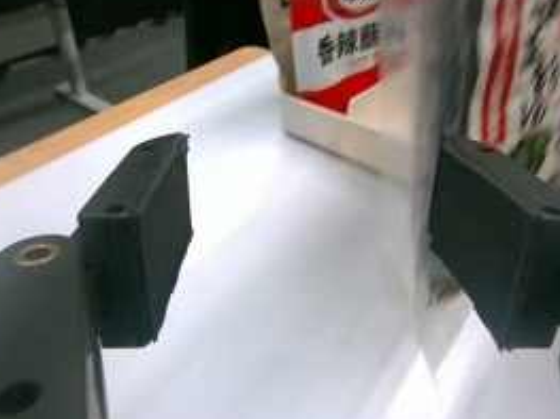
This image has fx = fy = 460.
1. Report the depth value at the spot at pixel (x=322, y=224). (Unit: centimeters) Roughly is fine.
About 39 cm
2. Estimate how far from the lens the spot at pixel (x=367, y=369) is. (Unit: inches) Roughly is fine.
About 11 in
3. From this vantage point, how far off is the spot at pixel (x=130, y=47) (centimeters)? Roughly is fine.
About 229 cm
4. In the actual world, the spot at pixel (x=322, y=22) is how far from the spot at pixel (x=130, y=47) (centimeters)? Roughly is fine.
About 214 cm
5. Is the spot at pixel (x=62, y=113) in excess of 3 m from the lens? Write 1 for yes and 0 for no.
0
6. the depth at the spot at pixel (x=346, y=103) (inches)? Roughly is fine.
About 18 in
